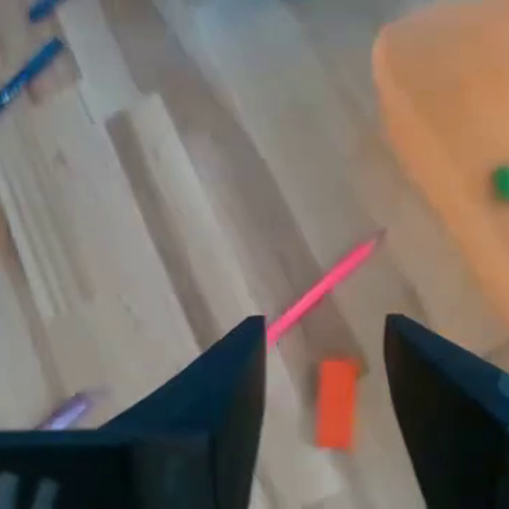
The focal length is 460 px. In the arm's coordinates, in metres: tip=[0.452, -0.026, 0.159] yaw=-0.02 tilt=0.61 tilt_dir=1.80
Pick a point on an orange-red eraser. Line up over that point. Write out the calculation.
Orange-red eraser: at (337, 396)
Spot straight below the gripper: (354, 350)
Gap right in the picture ~ -0.010 m
Gap up in the picture ~ -0.025 m
Picture right, in the arm's axes = (cos(yaw), sin(yaw)) = (cos(-0.02), sin(-0.02)) = (1.000, -0.020)
Picture up, in the arm's axes = (-sin(yaw), cos(yaw)) = (0.020, 1.000)
Move = gap right * picture right + gap up * picture up = -0.010 * (1.000, -0.020) + (-0.025) * (0.020, 1.000) = (-0.011, -0.025) m
Goal = tip + move = (0.452, -0.026) + (-0.011, -0.025) = (0.441, -0.051) m
Length of the move = sqrt((-0.011)**2 + (-0.025)**2) = 0.027 m
Already lined up (within 0.02 m)? 0.027 >= 0.02, so no
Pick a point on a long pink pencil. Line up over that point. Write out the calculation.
Long pink pencil: at (358, 255)
Spot straight below the gripper: (354, 350)
Gap right in the picture ~ 0.004 m
Gap up in the picture ~ 0.056 m
Picture right, in the arm's axes = (cos(yaw), sin(yaw)) = (cos(-0.02), sin(-0.02)) = (1.000, -0.020)
Picture up, in the arm's axes = (-sin(yaw), cos(yaw)) = (0.020, 1.000)
Move = gap right * picture right + gap up * picture up = 0.004 * (1.000, -0.020) + 0.056 * (0.020, 1.000) = (0.005, 0.056) m
Goal = tip + move = (0.452, -0.026) + (0.005, 0.056) = (0.457, 0.030) m
Length of the move = sqrt(0.005**2 + 0.056**2) = 0.056 m
Already lined up (within 0.02 m)? 0.056 >= 0.02, so no
